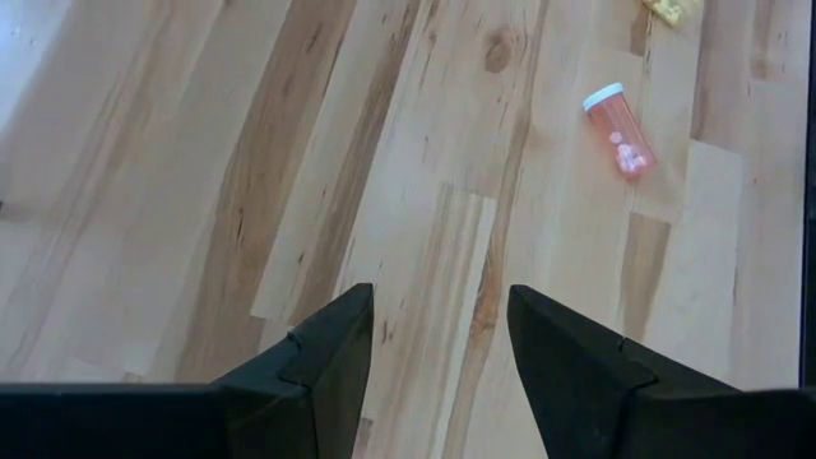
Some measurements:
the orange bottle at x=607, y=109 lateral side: right
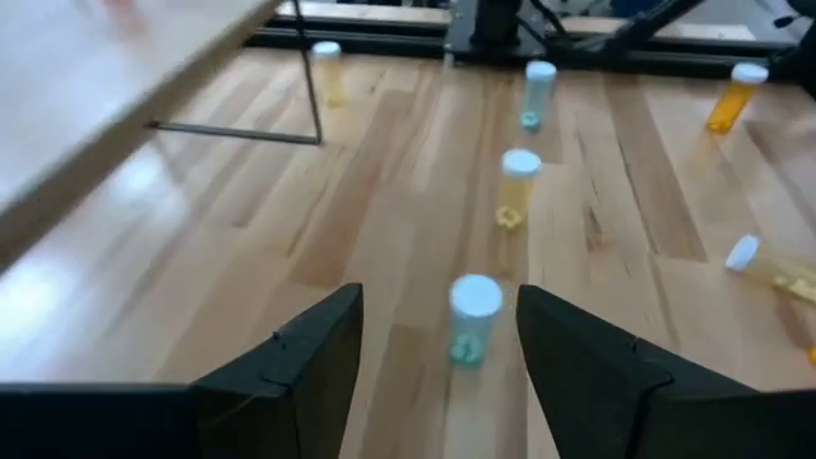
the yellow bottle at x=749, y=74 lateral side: right
